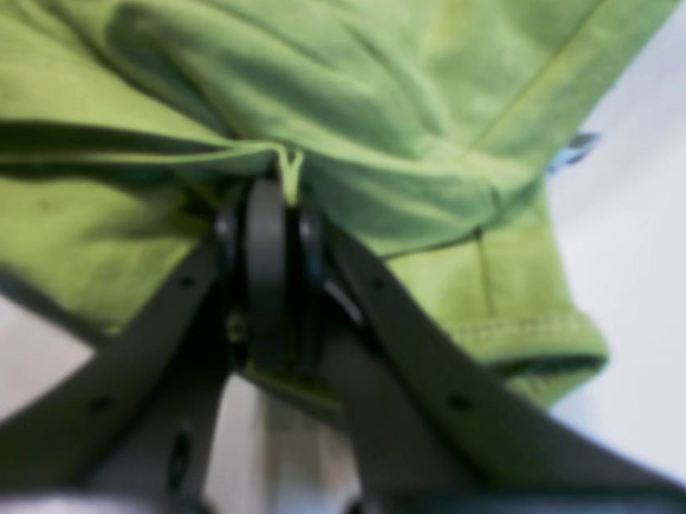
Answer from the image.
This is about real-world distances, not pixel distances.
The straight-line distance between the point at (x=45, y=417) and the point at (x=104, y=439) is 10 mm.
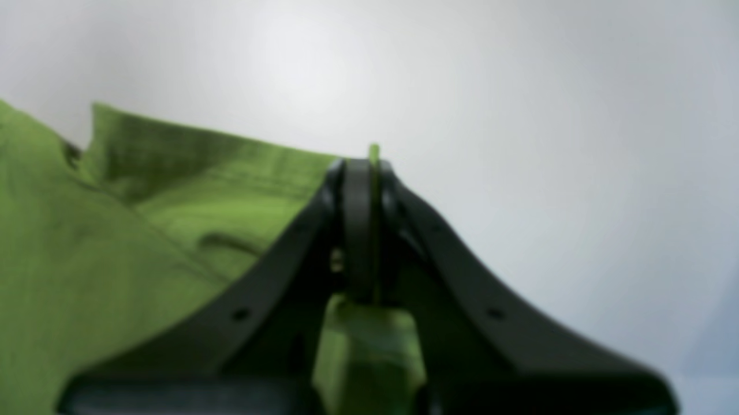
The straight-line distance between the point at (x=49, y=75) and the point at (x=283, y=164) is 135 mm.
